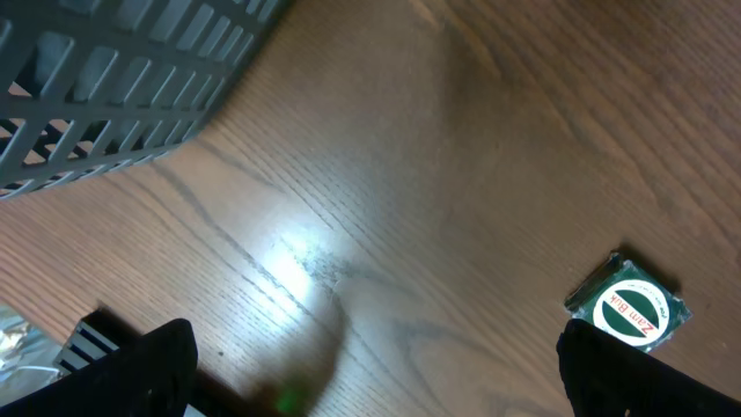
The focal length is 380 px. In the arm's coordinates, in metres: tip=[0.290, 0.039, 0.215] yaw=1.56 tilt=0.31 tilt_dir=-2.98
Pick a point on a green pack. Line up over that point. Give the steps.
Green pack: pixel (621, 300)
Where the gripper would land: (386, 209)
Offset right in the picture ≈ 0.185 m
Offset up in the picture ≈ -0.063 m
Picture right, in the arm's axes = (cos(yaw), sin(yaw)) = (cos(1.56), sin(1.56)) = (0.011, 1.000)
Picture up, in the arm's axes = (-sin(yaw), cos(yaw)) = (-1.000, 0.011)
Move = offset right × picture right + offset up × picture up = 0.185 × (0.011, 1.000) + (-0.063) × (-1.000, 0.011) = (0.065, 0.184) m
New position = tip + move = (0.290, 0.039) + (0.065, 0.184) = (0.355, 0.223) m
Distance to move = √(0.065² + 0.184²) = 0.195 m
Lined up already (within 0.02 m)? 0.195 ≥ 0.02, so no
